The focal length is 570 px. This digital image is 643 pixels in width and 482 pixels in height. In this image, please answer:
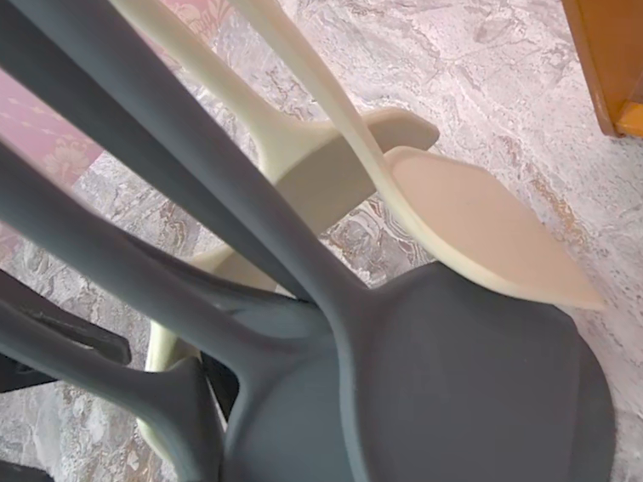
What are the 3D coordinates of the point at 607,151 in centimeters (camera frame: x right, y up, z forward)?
(19.8, 5.8, 36.1)

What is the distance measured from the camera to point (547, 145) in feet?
1.29

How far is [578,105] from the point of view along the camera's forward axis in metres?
0.39

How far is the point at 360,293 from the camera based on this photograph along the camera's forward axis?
0.16 m

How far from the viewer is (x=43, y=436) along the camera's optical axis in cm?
54.4

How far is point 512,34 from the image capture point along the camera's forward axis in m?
0.47

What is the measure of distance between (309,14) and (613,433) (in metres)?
0.55

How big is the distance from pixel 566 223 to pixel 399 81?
0.23 metres

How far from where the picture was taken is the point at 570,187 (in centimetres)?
36.4

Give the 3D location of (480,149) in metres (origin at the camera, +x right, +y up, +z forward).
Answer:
(0.125, 0.068, 0.429)

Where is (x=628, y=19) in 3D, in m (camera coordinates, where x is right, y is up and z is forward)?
(0.189, 0.129, 0.313)

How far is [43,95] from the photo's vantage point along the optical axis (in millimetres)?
121

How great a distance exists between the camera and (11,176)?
0.365 feet

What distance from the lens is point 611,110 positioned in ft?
1.09
